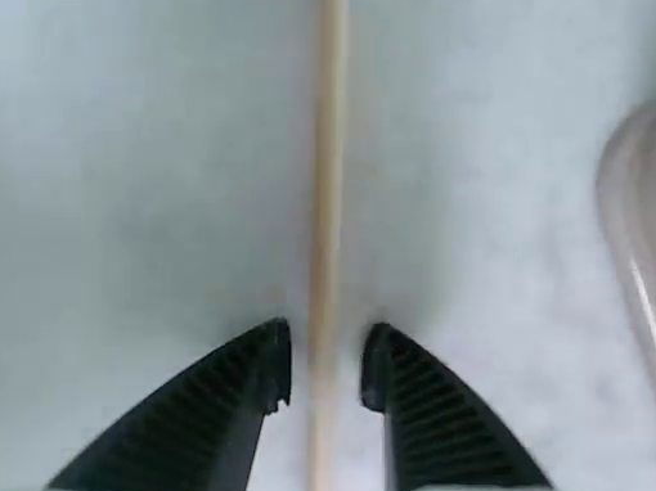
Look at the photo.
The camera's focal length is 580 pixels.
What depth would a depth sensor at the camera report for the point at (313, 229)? roughly 13.1 centimetres
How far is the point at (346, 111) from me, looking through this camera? roughly 12.7 centimetres
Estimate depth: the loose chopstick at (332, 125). roughly 12.8 centimetres
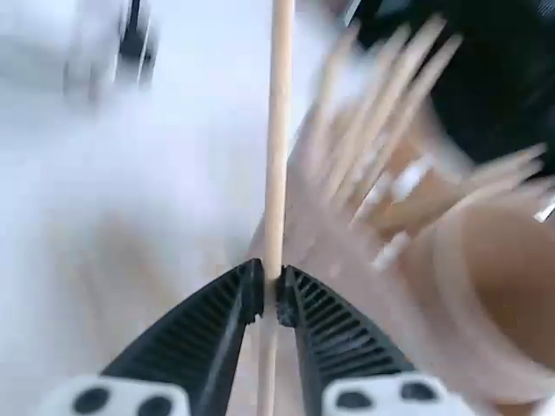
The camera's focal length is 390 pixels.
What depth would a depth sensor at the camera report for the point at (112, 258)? roughly 28.8 centimetres
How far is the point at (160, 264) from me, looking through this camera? roughly 29.8 centimetres
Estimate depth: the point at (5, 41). roughly 34.2 centimetres
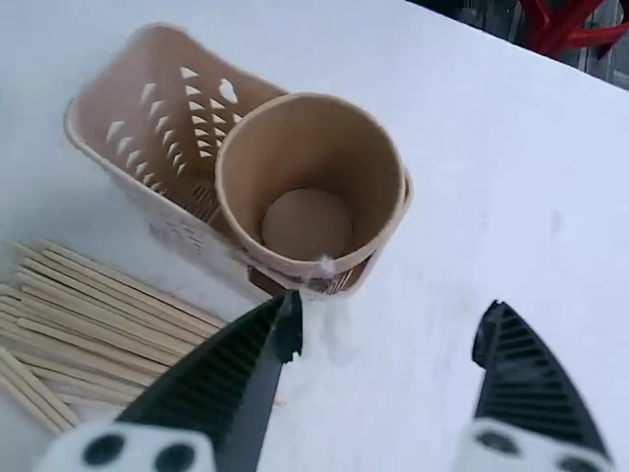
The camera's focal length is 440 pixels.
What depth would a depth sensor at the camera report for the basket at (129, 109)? roughly 26.2 centimetres
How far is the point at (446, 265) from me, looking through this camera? roughly 38.2 centimetres
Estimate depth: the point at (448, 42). roughly 44.9 centimetres
